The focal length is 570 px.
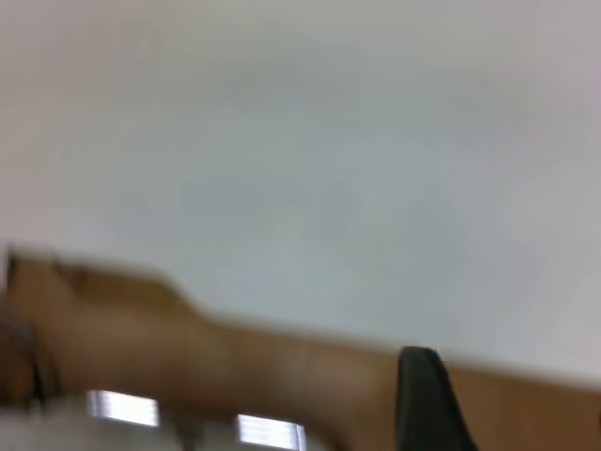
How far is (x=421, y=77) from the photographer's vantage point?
1.551 feet

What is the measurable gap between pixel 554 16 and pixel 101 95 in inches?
15.05

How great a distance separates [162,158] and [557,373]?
1.148ft

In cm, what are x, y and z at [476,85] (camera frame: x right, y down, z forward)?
(14.8, -11.8, 46.9)

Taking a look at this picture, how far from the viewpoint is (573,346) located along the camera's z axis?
0.43 meters

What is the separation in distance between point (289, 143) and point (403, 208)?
10.7cm

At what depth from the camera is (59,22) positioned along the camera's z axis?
50.4cm

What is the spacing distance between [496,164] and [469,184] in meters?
0.03

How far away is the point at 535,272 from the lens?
0.44m

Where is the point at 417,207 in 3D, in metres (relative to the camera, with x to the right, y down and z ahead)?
(0.098, -0.019, 0.457)

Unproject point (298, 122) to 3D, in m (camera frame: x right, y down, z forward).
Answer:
(0.002, -0.089, 0.473)

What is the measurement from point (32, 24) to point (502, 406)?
0.50m

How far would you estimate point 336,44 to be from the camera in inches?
18.91

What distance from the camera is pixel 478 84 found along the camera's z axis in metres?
0.47

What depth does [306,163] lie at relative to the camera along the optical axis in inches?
18.42

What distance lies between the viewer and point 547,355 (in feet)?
1.41

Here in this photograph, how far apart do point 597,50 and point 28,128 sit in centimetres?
47.7

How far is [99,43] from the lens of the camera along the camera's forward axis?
0.50 metres
